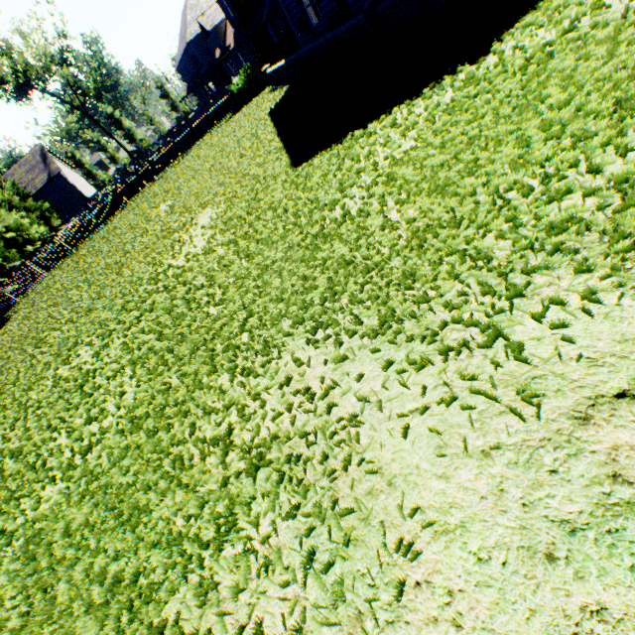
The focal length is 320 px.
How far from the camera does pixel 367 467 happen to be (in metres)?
2.02

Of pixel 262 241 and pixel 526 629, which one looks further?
pixel 262 241

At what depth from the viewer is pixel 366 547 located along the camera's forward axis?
1.76m

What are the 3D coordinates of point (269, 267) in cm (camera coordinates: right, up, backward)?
(-67, 70, -441)

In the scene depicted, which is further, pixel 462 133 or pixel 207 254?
pixel 207 254

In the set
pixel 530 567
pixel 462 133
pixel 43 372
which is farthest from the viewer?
pixel 43 372

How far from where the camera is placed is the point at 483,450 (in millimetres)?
1742

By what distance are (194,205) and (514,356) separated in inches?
384

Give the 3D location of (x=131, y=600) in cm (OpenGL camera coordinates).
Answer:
(-135, -205, -230)

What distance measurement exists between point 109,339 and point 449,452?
639 centimetres

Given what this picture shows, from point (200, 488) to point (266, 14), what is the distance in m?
32.7

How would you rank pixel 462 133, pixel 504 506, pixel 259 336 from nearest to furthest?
pixel 504 506 < pixel 259 336 < pixel 462 133

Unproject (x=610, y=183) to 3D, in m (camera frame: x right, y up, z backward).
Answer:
(2.18, 1.00, -2.36)

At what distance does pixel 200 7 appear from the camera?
4312cm

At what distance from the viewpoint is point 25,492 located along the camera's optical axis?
163 inches

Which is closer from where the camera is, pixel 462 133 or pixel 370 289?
pixel 370 289

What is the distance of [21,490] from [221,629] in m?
4.25

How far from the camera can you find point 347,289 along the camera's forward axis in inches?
127

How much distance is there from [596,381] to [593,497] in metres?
0.62

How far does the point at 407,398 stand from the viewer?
217cm

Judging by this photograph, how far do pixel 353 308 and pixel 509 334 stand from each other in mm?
1293

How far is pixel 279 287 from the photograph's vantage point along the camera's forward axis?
3.95 m

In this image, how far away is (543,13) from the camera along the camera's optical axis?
15.4 feet
